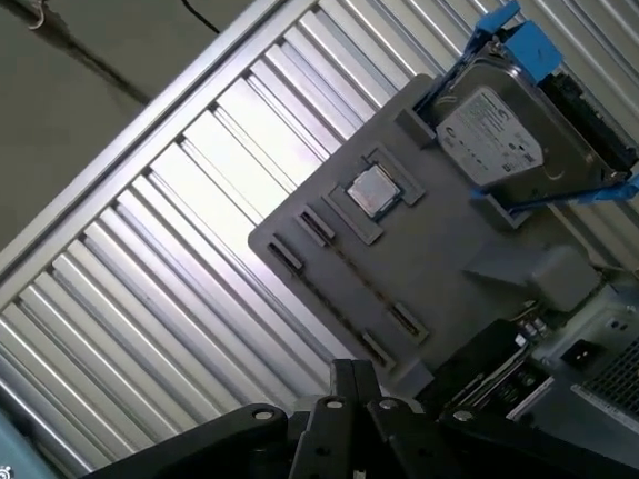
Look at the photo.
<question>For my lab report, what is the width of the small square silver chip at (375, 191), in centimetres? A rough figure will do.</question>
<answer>3 centimetres</answer>
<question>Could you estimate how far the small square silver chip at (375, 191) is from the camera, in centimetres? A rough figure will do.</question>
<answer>35 centimetres</answer>
